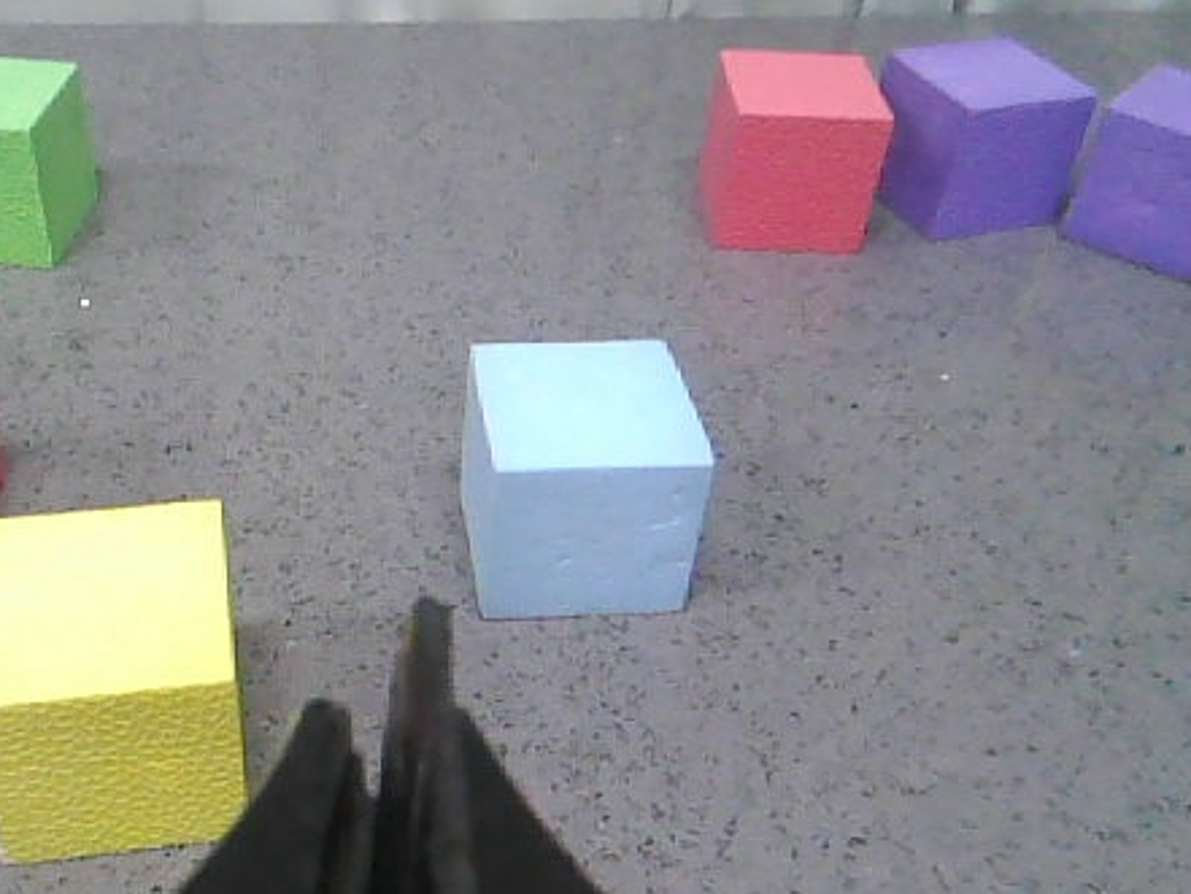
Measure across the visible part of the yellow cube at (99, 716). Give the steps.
Actual size ≈ 8.3 cm
Opposite edges: (82, 511), (111, 850)
Size in pixels = √((111 − 82)² + (850 − 511)²) = 340 px
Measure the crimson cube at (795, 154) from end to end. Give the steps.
Actual size ≈ 8.3 cm
Opposite edges: (792, 251), (800, 51)
Size in pixels = √((800 − 792)² + (251 − 51)²) = 200 px
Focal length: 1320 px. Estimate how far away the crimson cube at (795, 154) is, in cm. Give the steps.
Depth = focal length × actual size / size in pixels = 1320 × 8.3 / 200 = 54.8 cm
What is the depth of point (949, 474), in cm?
44.4
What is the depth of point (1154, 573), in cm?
40.7
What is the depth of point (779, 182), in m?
0.53
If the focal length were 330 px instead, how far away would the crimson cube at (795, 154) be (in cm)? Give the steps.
Depth = focal length × actual size / size in pixels = 330 × 8.3 / 200 = 13.7 cm
